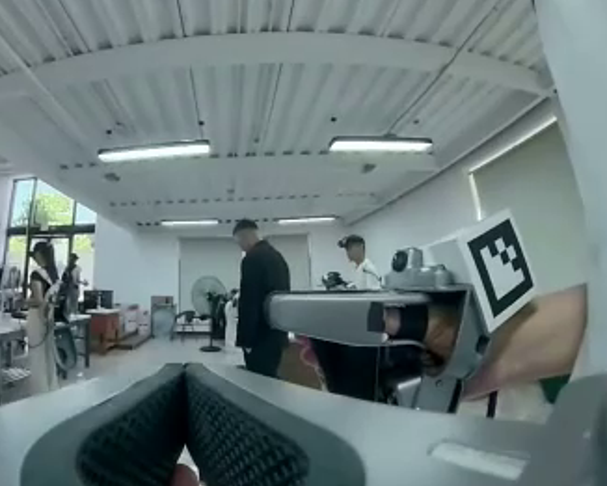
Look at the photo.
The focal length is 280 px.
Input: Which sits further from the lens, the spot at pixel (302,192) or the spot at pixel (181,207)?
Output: the spot at pixel (302,192)
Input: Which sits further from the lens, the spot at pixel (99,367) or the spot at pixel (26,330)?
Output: the spot at pixel (99,367)
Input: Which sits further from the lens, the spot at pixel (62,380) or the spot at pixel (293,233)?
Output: the spot at pixel (293,233)
